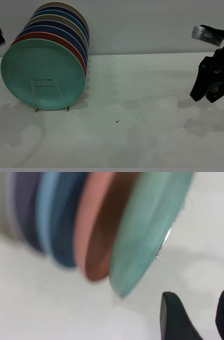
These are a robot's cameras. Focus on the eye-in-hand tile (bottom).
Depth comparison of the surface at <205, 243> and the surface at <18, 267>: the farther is the surface at <18, 267>.
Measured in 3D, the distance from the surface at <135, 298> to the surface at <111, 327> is 6.7 cm.
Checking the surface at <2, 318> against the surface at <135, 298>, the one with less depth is the surface at <135, 298>.
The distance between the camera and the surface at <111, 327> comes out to 37.0 cm.
